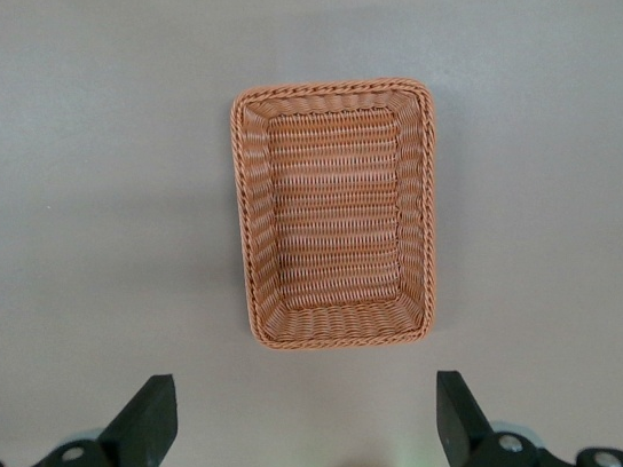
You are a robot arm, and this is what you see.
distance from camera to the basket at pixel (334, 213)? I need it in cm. 61.1
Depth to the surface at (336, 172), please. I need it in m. 0.597
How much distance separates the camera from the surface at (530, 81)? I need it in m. 0.554
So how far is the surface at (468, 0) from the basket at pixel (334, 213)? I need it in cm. 32.3
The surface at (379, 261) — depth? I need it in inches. 24.6
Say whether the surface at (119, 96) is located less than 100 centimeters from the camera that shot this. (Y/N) Y.
